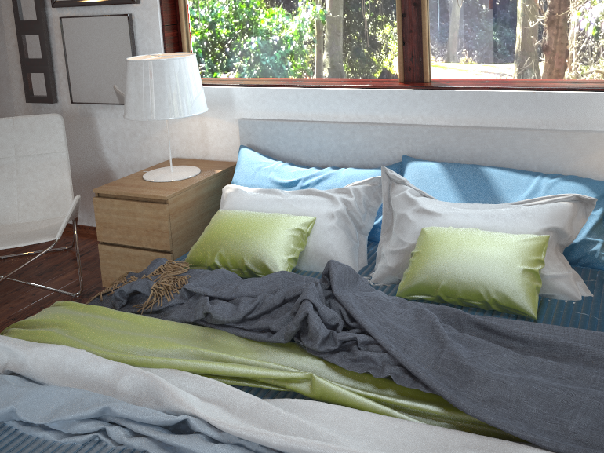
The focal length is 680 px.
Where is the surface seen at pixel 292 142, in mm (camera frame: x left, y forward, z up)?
(49, 3380, 413)

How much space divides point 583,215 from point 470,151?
0.61 meters

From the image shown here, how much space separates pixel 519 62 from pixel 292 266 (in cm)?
134

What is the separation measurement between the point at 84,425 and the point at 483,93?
1.99 metres

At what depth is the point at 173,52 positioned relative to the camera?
367 centimetres

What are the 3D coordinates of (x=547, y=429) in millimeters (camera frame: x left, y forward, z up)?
(-536, 1576, -432)

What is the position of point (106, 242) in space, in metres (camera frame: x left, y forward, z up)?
(0.91, 3.32, -0.06)

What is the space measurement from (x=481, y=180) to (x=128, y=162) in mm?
2082

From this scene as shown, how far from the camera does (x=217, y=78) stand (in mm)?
3669

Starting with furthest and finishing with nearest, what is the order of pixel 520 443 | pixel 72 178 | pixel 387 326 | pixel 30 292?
1. pixel 72 178
2. pixel 30 292
3. pixel 387 326
4. pixel 520 443

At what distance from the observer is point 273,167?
322cm

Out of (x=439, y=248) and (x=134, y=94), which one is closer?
(x=439, y=248)

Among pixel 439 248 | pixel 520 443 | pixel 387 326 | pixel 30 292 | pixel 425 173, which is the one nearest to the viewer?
pixel 520 443

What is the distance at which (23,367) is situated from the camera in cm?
208

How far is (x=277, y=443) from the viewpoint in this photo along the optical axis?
1659 mm

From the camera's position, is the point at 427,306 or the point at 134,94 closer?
the point at 427,306

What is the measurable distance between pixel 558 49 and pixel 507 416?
1.79m

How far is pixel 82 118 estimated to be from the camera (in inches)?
158

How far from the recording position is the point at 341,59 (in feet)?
10.8

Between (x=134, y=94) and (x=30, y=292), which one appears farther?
(x=30, y=292)

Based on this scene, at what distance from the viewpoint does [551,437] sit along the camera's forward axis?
1.55 m

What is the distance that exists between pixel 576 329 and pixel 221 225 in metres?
1.40

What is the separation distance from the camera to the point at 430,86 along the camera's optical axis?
3.02 m
